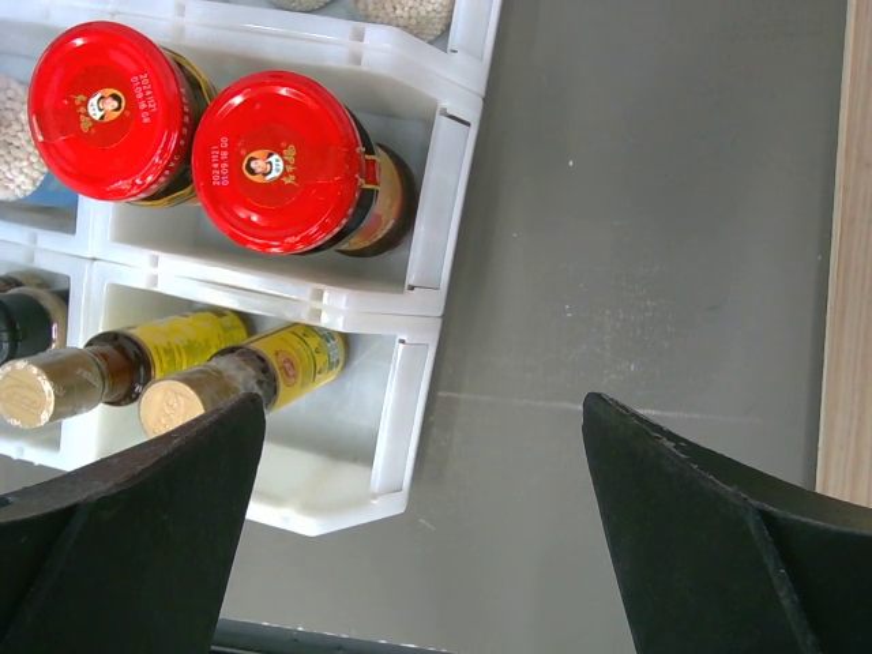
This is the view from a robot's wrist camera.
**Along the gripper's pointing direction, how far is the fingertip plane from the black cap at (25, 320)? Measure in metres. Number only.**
0.093

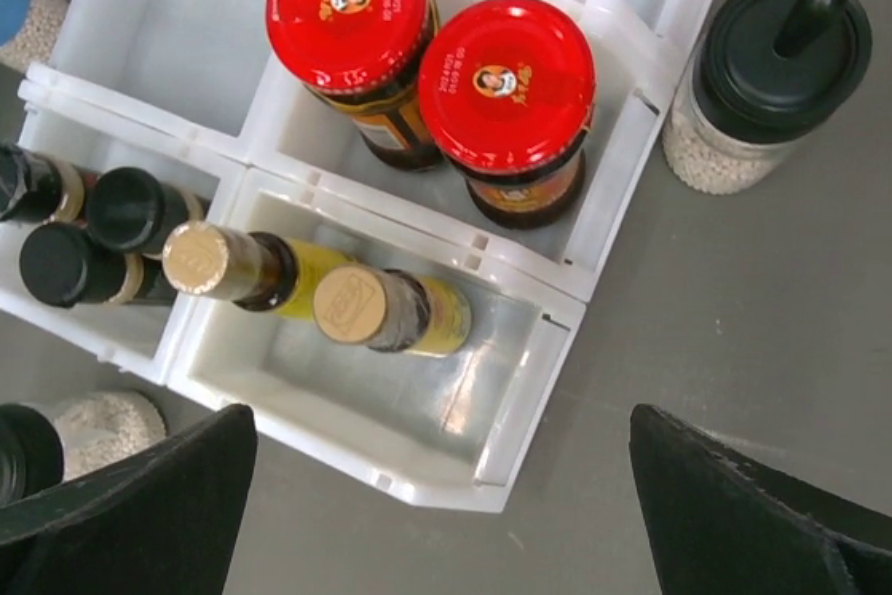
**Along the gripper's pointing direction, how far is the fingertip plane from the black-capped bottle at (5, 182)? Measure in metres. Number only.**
0.167

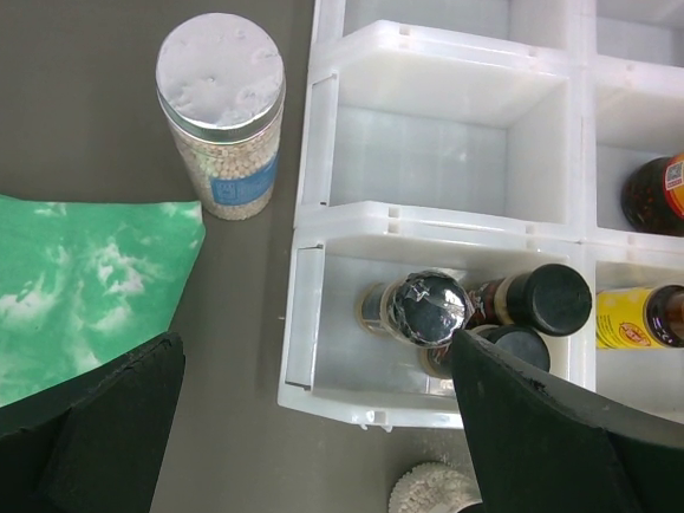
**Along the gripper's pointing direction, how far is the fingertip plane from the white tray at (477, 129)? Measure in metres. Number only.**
0.259

